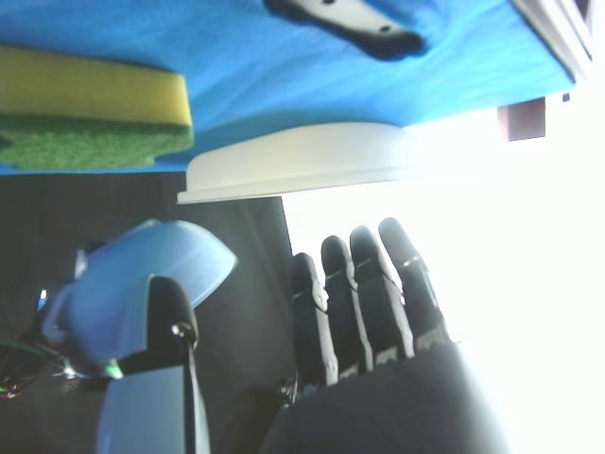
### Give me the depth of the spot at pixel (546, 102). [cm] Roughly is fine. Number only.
20

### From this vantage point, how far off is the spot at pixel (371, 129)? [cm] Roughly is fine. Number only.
22

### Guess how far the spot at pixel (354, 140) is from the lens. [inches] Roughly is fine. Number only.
8

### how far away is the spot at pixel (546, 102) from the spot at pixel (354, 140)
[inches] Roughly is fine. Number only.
5

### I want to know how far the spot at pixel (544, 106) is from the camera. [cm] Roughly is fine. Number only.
20

